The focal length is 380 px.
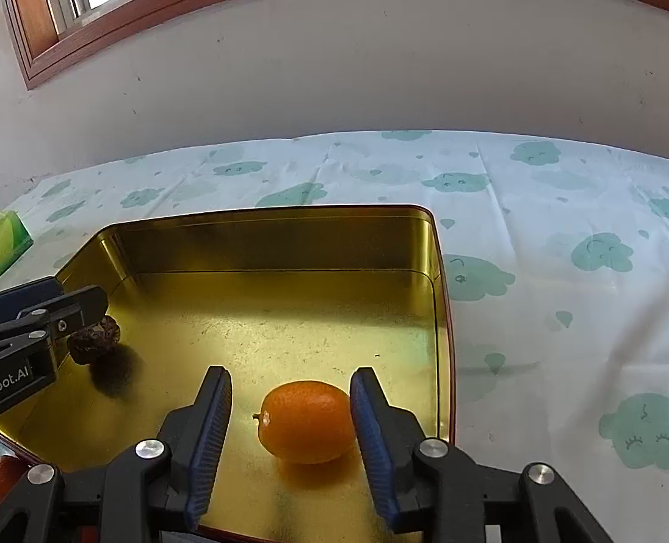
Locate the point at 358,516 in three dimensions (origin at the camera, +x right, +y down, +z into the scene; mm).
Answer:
(12, 98, 129)

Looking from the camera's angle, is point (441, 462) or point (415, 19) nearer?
point (441, 462)

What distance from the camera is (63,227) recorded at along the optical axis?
0.394m

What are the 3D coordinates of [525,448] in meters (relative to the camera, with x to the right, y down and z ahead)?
(0.088, 0.077, 0.140)

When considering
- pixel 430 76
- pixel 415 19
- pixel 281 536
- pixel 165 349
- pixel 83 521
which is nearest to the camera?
pixel 83 521

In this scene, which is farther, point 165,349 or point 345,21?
point 345,21

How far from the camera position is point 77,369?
0.666 ft

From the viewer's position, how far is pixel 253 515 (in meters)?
0.132

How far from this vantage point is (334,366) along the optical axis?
0.628 ft

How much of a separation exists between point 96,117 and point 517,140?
31.45 inches

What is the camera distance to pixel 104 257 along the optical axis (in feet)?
0.819

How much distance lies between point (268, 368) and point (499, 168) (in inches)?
11.84

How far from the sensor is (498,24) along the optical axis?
1.355 ft

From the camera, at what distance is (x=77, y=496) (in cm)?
5.6

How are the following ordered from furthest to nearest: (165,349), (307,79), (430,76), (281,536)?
(307,79)
(430,76)
(165,349)
(281,536)

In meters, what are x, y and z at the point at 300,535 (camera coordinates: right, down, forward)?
(-0.011, 0.106, 0.124)

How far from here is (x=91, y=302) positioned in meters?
0.163

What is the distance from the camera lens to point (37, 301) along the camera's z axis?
162 mm

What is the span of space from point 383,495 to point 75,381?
217mm

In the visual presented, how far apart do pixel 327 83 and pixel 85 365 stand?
512 mm

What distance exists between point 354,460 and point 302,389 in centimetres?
4.2

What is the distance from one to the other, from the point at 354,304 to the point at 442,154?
0.241 metres

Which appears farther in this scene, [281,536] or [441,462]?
[281,536]
